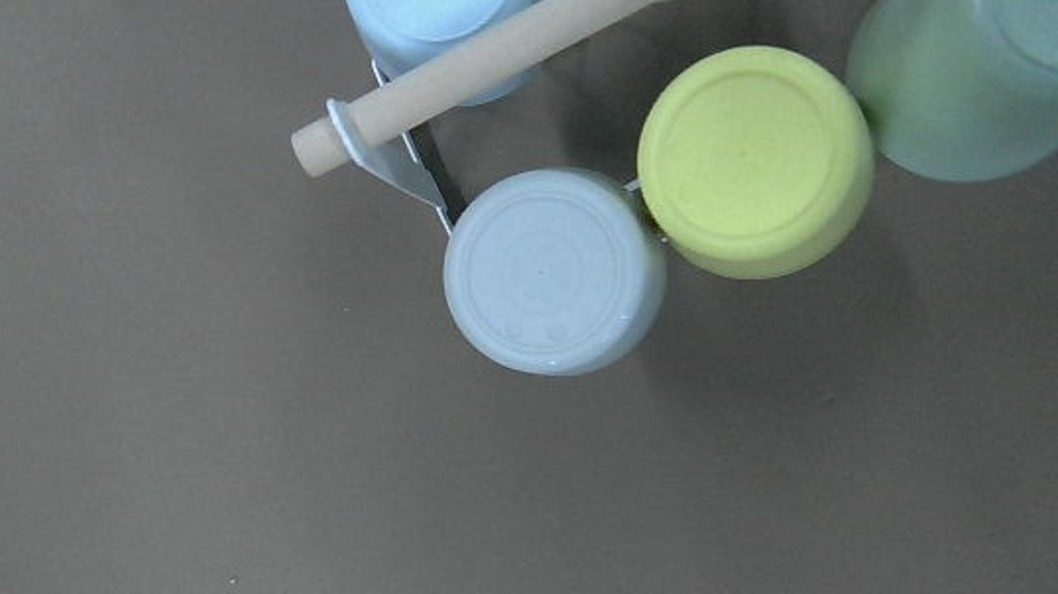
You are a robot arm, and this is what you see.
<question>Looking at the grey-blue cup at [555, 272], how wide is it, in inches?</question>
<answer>Maybe 2.5 inches.</answer>
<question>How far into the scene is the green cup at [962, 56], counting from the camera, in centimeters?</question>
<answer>Roughly 24.1 centimeters from the viewpoint.</answer>
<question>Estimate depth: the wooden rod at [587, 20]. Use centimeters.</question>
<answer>Close to 23.5 centimeters.</answer>
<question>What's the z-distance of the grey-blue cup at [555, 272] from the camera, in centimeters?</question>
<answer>Its depth is about 25.5 centimeters.</answer>
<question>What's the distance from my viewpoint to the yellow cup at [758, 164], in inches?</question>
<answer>Looks like 9.6 inches.</answer>
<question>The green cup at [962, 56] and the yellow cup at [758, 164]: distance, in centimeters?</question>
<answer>6.1 centimeters</answer>
